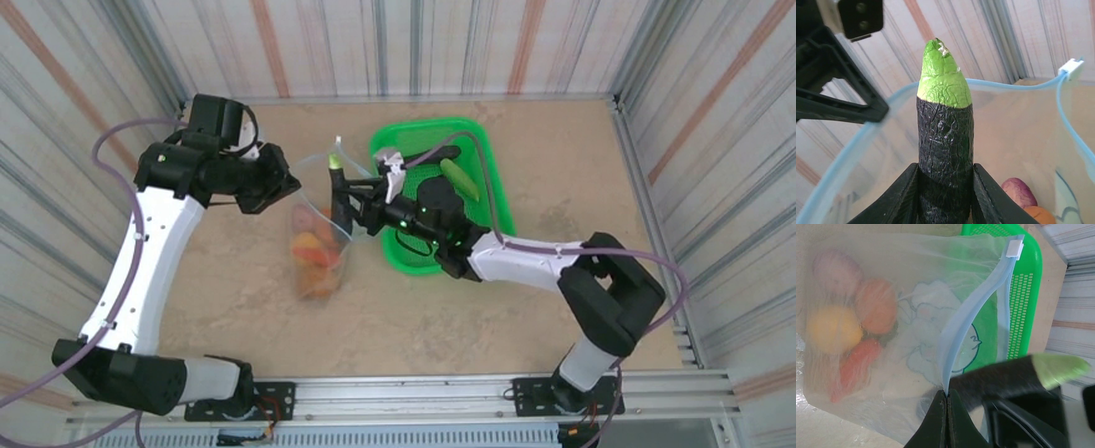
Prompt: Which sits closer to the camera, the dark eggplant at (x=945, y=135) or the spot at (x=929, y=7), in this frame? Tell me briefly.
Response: Looks like the dark eggplant at (x=945, y=135).

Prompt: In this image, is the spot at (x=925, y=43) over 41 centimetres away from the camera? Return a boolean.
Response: true

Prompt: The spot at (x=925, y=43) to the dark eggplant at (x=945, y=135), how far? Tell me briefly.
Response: About 55.7 centimetres, straight-line.

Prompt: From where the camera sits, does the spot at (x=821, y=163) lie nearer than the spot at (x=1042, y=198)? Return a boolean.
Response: false

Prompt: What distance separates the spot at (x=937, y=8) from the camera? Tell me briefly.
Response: Looks like 57.1 centimetres.

